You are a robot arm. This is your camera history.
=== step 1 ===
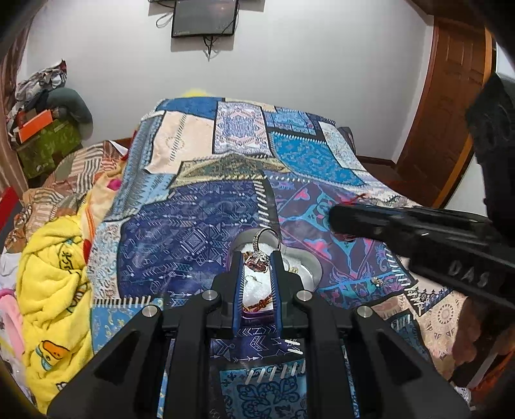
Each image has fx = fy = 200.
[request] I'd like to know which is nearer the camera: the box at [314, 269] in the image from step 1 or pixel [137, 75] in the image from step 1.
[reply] The box at [314, 269] in the image from step 1 is closer.
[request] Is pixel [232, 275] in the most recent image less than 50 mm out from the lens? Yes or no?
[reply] no
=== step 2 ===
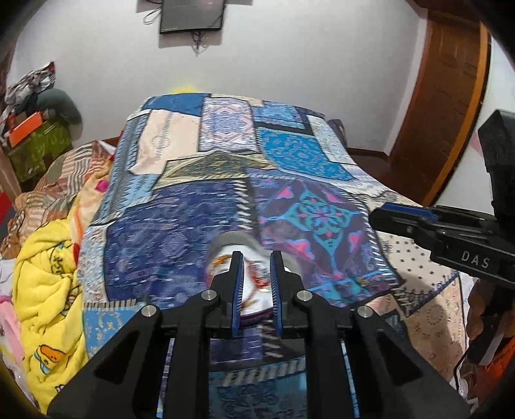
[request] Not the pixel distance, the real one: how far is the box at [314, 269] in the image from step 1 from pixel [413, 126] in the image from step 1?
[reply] Somewhere around 2251 mm.
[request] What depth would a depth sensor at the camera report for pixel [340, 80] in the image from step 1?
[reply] I'd estimate 1251 mm.
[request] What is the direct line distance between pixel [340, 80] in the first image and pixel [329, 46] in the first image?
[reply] Straight line: 307 mm.
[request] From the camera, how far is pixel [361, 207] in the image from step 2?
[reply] The depth is 313 mm.
